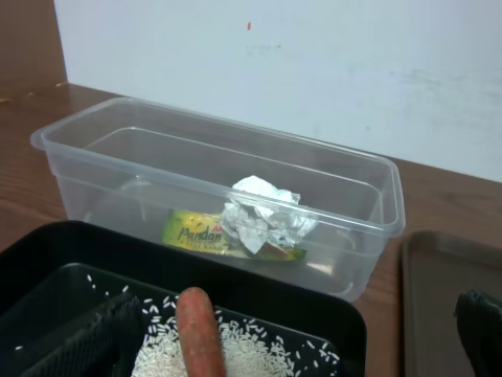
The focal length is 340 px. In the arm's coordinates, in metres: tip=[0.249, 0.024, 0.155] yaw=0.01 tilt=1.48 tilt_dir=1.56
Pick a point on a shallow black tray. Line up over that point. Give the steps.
Shallow black tray: at (27, 292)
Spot straight below the gripper: below the picture
Error right in the picture ~ -0.185 m
Error up in the picture ~ 0.122 m
Picture right, in the arm's axes = (cos(yaw), sin(yaw)) = (cos(0.01), sin(0.01)) = (1.000, 0.010)
Picture up, in the arm's axes = (-sin(yaw), cos(yaw)) = (-0.010, 1.000)
Move = error right * picture right + error up * picture up = -0.185 * (1.000, 0.010) + 0.122 * (-0.010, 1.000) = (-0.186, 0.120) m
Target = tip + move = (0.249, 0.024) + (-0.186, 0.120) = (0.063, 0.144) m
Length of the move = sqrt((-0.186)**2 + 0.120**2) = 0.221 m
Already lined up (within 0.02 m)? 0.221 >= 0.02, so no
